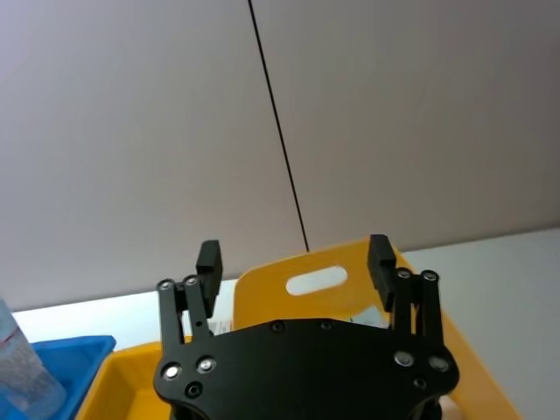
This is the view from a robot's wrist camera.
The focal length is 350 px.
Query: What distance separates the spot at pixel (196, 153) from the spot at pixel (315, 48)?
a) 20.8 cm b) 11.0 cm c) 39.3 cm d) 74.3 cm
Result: a) 20.8 cm
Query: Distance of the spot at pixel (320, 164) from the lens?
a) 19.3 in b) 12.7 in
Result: a) 19.3 in
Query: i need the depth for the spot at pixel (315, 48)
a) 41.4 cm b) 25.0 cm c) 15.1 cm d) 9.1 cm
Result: a) 41.4 cm
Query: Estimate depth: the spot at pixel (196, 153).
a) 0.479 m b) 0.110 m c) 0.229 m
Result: a) 0.479 m
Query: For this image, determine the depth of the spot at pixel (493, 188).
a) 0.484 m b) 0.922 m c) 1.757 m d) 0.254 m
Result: a) 0.484 m
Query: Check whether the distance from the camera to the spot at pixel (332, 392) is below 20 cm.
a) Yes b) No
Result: a) Yes
